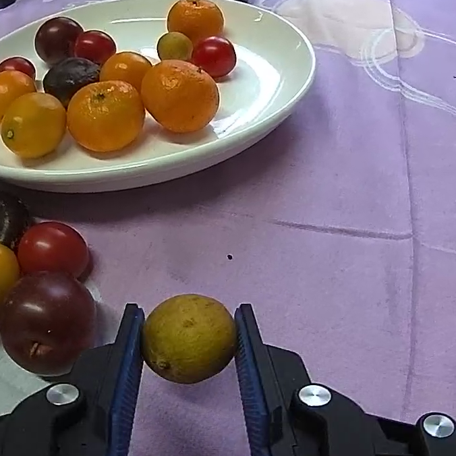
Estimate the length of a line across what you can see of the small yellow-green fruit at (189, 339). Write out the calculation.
Actual size: about 2.5 cm
Endpoints: (189, 293), (189, 384)
Size in the image = 384 - 293 = 91 px
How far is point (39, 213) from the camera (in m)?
0.210
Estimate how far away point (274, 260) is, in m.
0.182
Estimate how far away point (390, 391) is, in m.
0.134
